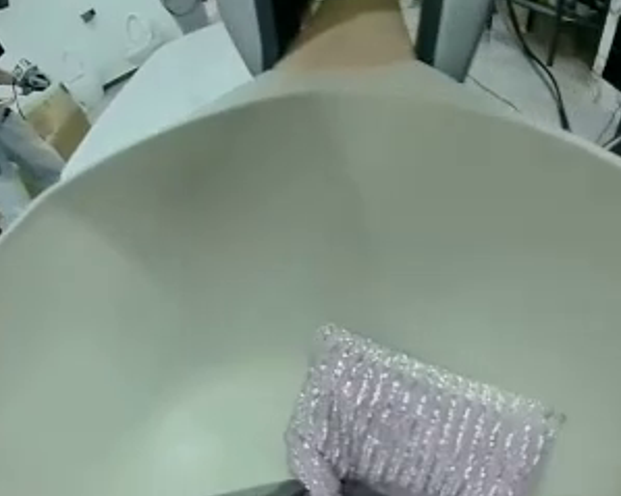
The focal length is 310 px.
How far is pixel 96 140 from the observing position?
39.24 inches

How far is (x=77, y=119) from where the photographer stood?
2.121 meters

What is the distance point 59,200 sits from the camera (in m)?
0.113

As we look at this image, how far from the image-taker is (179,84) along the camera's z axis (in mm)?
1109

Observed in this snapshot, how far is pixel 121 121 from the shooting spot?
3.385 ft
